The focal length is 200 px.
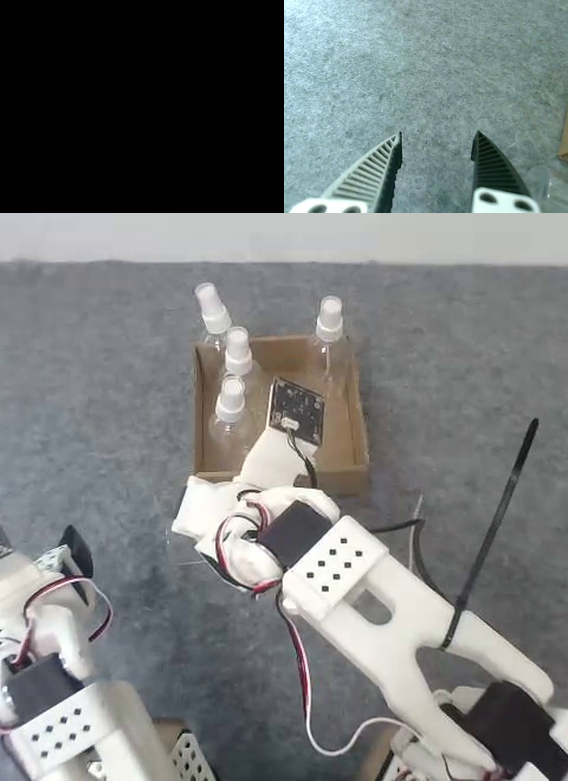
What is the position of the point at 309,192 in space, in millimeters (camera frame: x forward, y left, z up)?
(151, 85, -64)

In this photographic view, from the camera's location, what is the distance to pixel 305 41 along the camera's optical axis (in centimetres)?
18.3

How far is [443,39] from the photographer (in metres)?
0.199

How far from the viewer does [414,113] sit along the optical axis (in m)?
0.176

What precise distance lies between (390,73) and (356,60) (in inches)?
1.30

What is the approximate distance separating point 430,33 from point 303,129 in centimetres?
14.2

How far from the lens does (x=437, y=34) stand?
20.0cm

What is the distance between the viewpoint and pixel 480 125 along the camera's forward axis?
0.585 feet

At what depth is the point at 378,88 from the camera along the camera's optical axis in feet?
0.588

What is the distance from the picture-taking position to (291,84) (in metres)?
0.173

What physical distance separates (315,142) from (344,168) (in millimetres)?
32

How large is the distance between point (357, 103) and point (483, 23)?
151 mm

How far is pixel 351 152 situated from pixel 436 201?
0.077 m

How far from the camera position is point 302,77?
0.175 m

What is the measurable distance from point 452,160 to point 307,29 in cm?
17.5

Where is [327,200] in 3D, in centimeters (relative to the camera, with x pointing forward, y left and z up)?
(7.4, 3.4, -3.4)

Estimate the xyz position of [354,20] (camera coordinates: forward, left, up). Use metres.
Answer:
(0.194, 0.065, 0.082)

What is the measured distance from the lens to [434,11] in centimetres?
20.7
